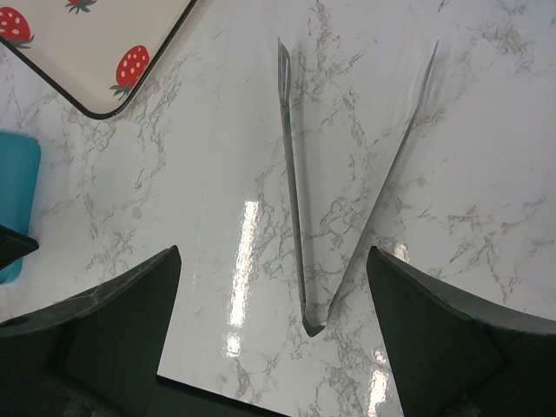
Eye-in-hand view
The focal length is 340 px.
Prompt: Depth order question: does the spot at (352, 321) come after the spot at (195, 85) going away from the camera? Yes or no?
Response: no

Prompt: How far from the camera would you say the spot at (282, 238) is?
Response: approx. 334 mm

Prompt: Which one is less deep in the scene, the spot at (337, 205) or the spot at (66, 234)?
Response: the spot at (337, 205)

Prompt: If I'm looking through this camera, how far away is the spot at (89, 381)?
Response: approx. 78 mm

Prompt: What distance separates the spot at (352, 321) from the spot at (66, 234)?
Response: approx. 339 mm

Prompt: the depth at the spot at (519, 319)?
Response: approx. 73 mm

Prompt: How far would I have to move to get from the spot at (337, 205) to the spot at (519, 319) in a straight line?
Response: approx. 250 mm

